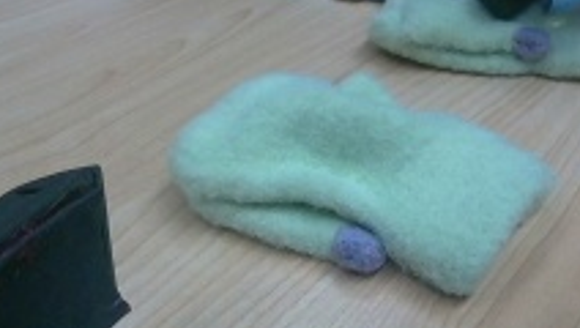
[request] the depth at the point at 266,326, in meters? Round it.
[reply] 0.16 m.
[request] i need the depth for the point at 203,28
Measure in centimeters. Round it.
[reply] 33 cm.
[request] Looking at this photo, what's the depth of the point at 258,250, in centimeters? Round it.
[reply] 19 cm.
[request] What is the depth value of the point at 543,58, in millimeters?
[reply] 258 mm.
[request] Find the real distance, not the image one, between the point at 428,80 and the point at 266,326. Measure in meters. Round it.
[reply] 0.15 m.
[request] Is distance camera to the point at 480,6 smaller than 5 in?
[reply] No.
